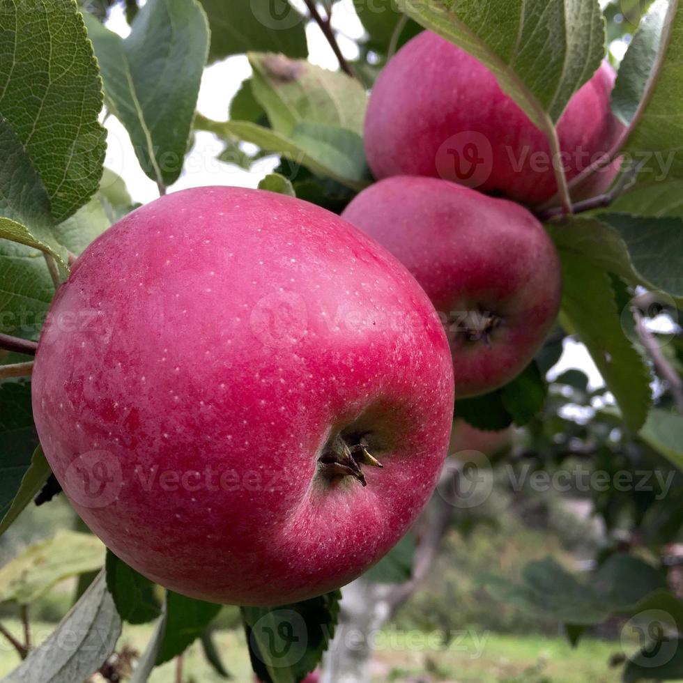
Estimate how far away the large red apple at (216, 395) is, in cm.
12.6
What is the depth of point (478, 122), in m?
0.206
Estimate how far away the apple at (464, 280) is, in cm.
19.3
